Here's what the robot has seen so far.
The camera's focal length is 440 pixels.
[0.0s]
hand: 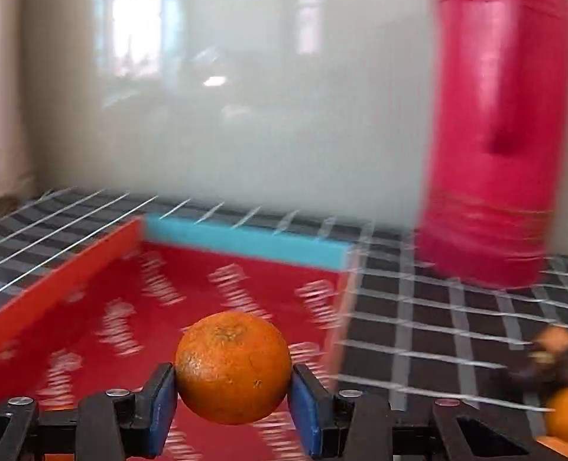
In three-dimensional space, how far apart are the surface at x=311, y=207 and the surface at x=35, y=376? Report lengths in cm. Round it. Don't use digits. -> thirty-nine centimetres
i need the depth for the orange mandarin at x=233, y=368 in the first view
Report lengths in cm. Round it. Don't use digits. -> twelve centimetres
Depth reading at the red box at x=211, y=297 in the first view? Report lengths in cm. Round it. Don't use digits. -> thirty-three centimetres
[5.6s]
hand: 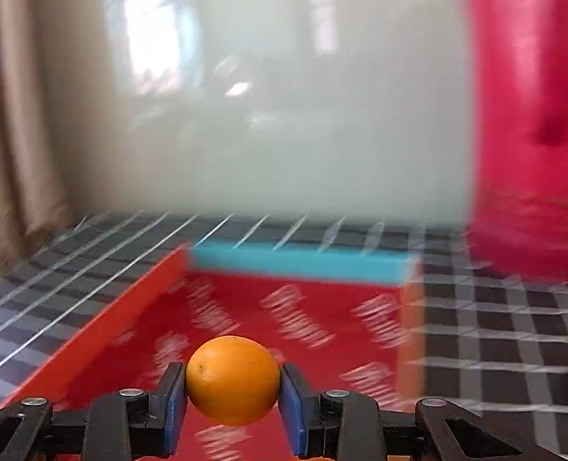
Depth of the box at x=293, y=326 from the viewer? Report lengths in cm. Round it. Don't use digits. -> thirty-one centimetres
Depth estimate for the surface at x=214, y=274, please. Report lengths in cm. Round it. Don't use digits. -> thirty-two centimetres
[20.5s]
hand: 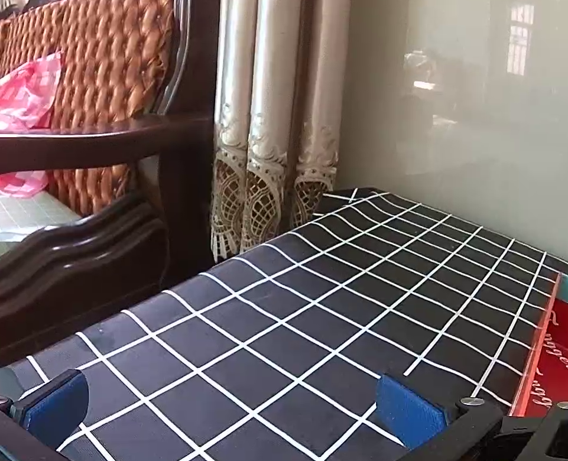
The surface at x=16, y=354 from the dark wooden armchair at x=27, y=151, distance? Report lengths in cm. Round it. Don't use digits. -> twenty-eight centimetres
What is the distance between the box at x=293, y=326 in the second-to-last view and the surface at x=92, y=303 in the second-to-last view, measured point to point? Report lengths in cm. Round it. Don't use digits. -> eighteen centimetres
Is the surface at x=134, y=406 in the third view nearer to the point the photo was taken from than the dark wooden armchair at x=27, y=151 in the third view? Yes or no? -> yes
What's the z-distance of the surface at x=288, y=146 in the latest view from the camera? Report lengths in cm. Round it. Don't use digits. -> fifty-eight centimetres
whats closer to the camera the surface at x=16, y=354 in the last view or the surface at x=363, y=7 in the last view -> the surface at x=16, y=354 in the last view
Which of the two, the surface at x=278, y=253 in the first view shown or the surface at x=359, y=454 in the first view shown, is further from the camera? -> the surface at x=278, y=253 in the first view shown
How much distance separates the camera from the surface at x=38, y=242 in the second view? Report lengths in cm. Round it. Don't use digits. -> fifty-eight centimetres
